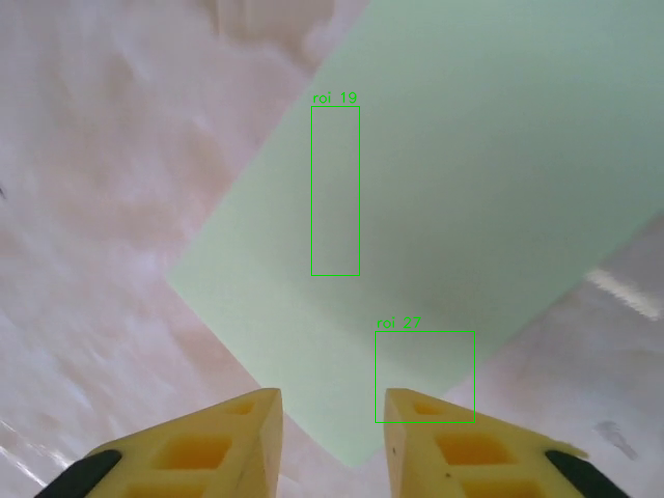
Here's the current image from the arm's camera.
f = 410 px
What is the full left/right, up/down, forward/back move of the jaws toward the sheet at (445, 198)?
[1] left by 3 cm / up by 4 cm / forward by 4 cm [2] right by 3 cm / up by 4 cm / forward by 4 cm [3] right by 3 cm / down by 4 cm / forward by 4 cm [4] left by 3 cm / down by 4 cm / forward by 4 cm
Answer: 2
